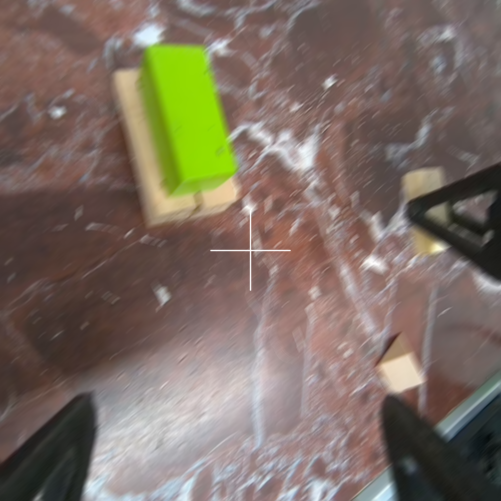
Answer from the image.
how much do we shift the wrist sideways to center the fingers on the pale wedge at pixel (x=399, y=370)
5.4 inches to the right.
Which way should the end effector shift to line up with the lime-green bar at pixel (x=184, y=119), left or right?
Left.
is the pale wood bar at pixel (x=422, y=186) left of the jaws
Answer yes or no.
No.
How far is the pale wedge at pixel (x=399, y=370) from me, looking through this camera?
10.0 inches.
